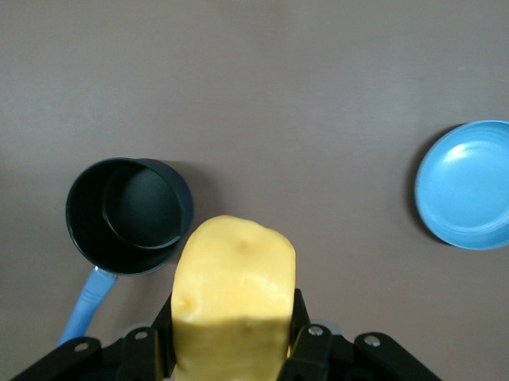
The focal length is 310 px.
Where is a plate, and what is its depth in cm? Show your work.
Location: (462, 182)
Opposite edges: (462, 126), (462, 247)
Size in pixels = 247 - 126 = 121 px
Real size: about 18.8 cm
Depth = focal length * real size / size in pixels = 310 * 18.8 / 121 = 48.2 cm
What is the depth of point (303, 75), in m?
0.47
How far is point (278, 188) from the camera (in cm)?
49.5
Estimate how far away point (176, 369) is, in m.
0.13
